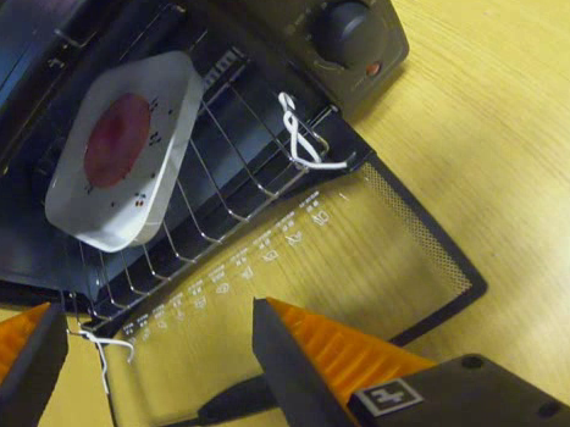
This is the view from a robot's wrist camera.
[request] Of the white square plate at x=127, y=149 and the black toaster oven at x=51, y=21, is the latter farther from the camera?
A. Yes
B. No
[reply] B
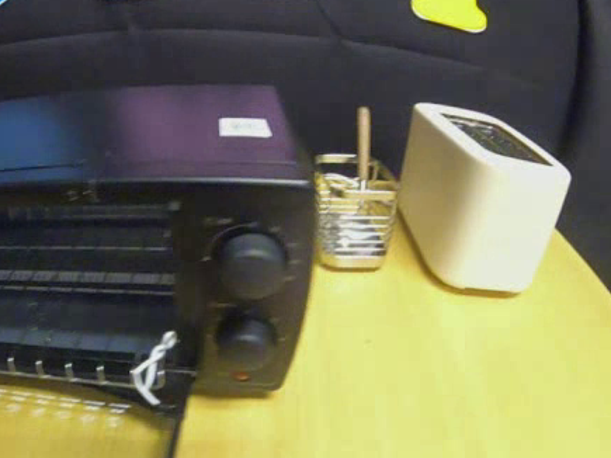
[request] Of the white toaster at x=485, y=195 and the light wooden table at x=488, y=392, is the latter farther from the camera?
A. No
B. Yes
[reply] A
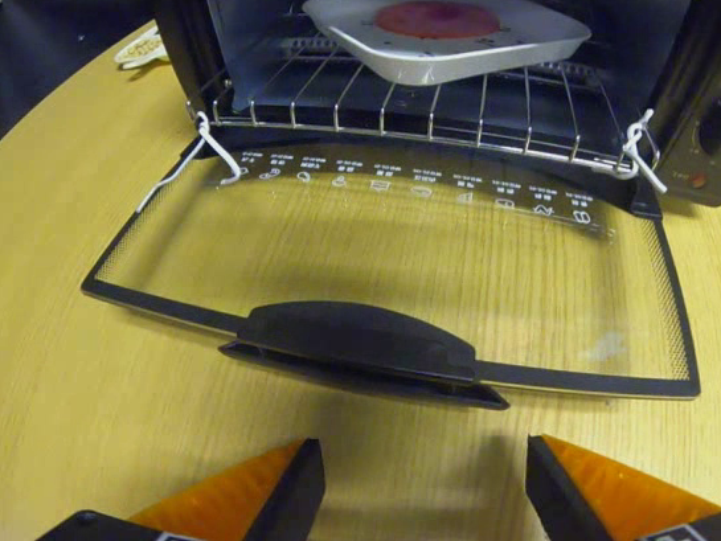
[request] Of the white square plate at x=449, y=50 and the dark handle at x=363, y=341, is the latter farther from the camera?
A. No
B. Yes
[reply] A
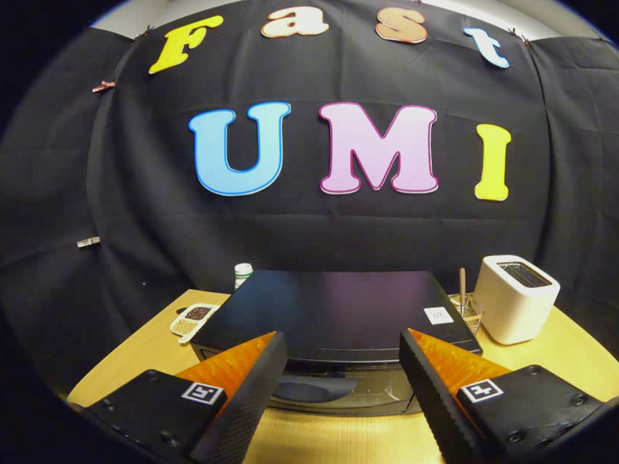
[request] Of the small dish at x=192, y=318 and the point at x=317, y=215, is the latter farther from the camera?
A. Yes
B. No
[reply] A
